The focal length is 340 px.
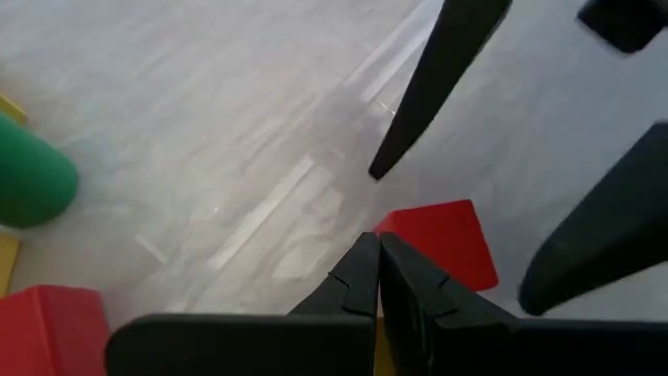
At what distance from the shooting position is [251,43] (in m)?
0.156

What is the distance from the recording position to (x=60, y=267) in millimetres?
114

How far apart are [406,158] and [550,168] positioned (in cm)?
7.1

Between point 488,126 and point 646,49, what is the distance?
0.413 feet

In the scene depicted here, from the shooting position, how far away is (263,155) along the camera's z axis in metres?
0.139

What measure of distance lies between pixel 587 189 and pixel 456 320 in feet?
0.465

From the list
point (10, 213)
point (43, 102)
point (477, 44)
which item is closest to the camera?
point (477, 44)

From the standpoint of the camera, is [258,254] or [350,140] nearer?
[258,254]

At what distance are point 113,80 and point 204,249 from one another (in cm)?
8.2

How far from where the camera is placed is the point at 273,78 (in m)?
0.152

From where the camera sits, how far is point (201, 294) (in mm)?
118

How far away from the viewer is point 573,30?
0.632ft

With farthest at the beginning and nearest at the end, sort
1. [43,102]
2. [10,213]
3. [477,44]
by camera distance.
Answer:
1. [43,102]
2. [10,213]
3. [477,44]

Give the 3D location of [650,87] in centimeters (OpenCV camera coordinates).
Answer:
(17.5, -5.8, 18.6)

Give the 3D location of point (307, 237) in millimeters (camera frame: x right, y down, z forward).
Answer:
(-11, 17, 130)

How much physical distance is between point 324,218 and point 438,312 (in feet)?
0.258

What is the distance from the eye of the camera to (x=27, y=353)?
0.276ft

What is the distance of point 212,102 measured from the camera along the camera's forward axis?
0.470 ft

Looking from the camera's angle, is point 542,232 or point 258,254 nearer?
point 258,254

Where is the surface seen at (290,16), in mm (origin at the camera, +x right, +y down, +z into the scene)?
(-23, -86, 165)

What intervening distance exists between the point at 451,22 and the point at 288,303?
10.1 centimetres

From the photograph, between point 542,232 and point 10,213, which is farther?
point 542,232

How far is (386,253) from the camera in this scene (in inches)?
3.48
